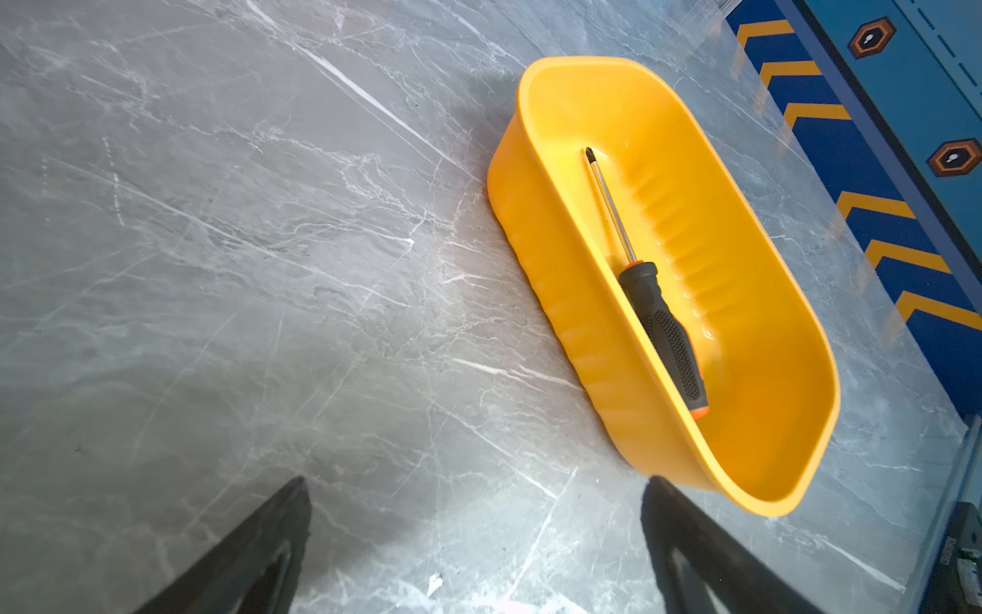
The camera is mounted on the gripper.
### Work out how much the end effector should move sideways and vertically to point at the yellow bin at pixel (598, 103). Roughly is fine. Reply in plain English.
85 millimeters right and 96 millimeters up in the end effector's frame.

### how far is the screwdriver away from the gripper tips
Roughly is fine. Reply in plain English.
My estimate: 189 millimeters.

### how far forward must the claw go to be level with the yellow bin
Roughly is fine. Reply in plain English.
Around 210 millimeters forward.

